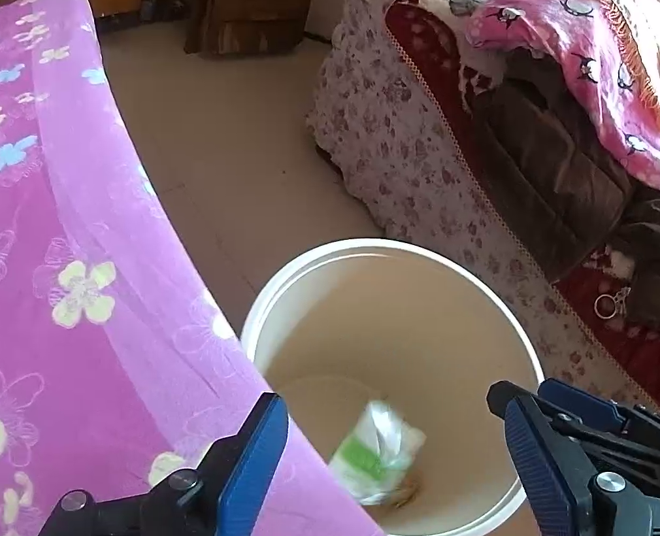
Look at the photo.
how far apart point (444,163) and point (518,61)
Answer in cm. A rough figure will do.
~23 centimetres
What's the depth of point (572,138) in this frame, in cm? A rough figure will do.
~47 centimetres
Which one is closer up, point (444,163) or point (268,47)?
point (444,163)
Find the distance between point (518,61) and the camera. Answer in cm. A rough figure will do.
~45 centimetres
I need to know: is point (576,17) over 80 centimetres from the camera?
no
